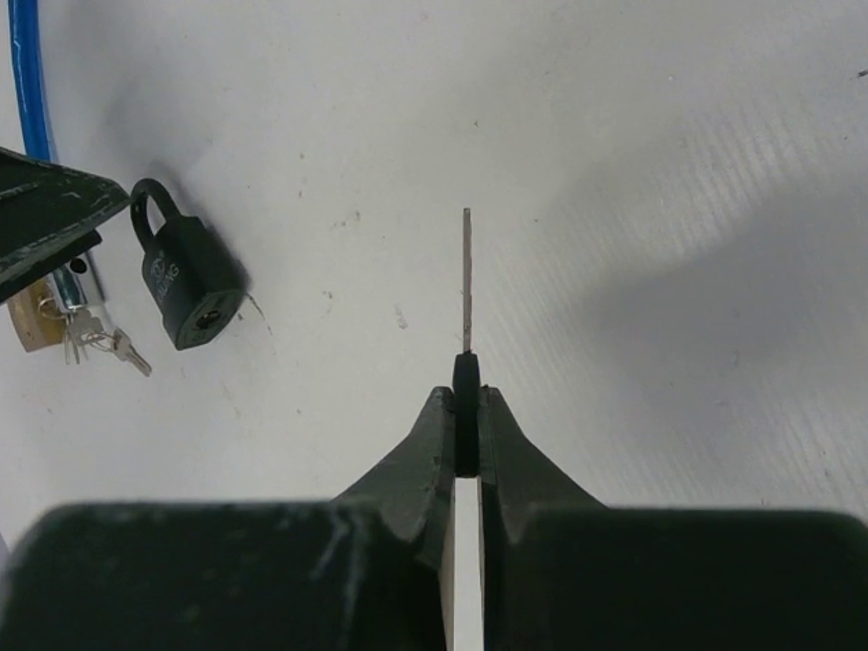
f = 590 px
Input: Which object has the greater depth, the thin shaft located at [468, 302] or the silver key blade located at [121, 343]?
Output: the silver key blade
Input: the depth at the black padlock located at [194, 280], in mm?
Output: 282 millimeters
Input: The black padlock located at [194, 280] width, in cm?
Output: 4.2 centimeters
